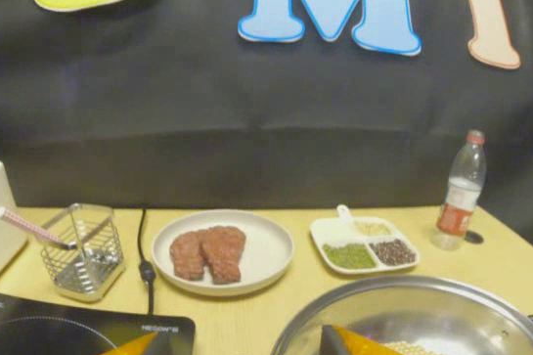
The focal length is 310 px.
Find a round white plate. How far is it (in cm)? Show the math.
Pixel: (270, 244)
Edges: (152, 252), (293, 252)
Apparent span = 293 − 152 = 141 px
True span ≈ 22.2 cm
Depth = focal length × true span / apparent span = 310 × 22.2 / 141 = 48.8 cm
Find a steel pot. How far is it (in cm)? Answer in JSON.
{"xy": [469, 339], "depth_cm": 23.4}
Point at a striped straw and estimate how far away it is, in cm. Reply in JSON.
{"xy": [5, 212], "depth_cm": 29.7}
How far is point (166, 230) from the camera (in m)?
0.518
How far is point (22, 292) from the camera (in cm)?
37.8
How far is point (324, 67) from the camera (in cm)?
50.9
